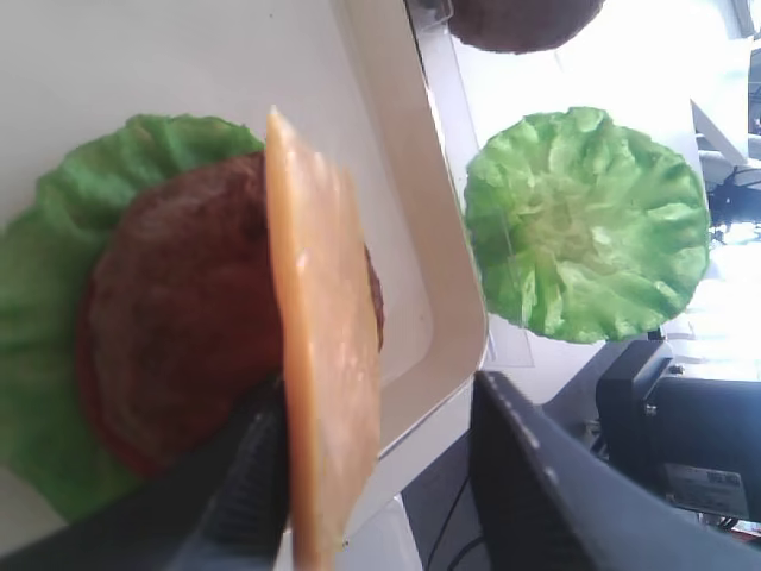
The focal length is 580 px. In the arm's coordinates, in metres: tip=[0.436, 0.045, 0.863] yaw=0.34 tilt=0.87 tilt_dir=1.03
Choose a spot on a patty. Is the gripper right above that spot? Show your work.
Patty: at (180, 345)
Where the gripper would land: (189, 375)
Offset right in the picture ≈ -0.024 m
Offset up in the picture ≈ 0.010 m
Picture right, in the arm's axes = (cos(yaw), sin(yaw)) = (cos(0.34), sin(0.34)) = (0.943, 0.333)
Picture up, in the arm's axes = (-sin(yaw), cos(yaw)) = (-0.333, 0.943)
Move = offset right * picture right + offset up * picture up = -0.024 * (0.943, 0.333) + 0.010 * (-0.333, 0.943) = (-0.026, 0.001) m
Target = tip + move = (0.436, 0.045) + (-0.026, 0.001) = (0.410, 0.046) m
Length of the move = sqrt((-0.026)^2 + 0.001^2) = 0.026 m
Lined up (within 0.02 m)? 0.026 >= 0.02, so no
